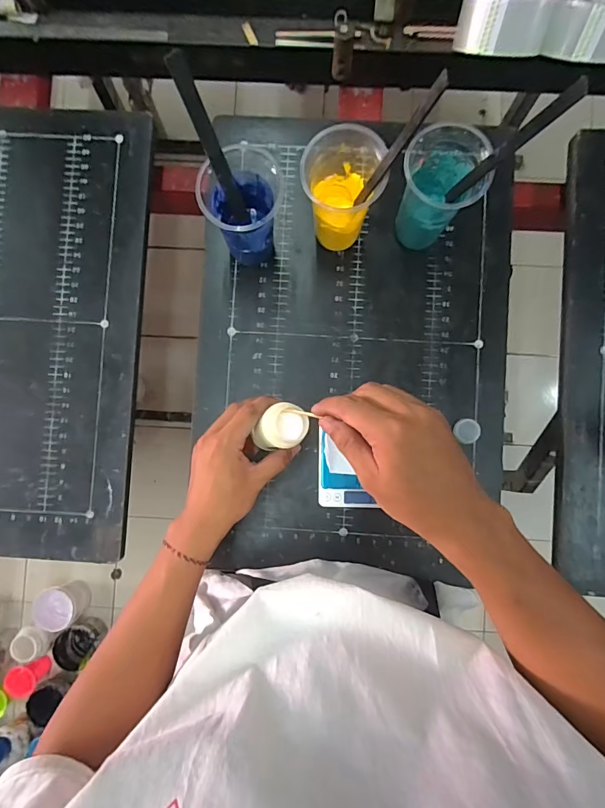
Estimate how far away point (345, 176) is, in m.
0.432
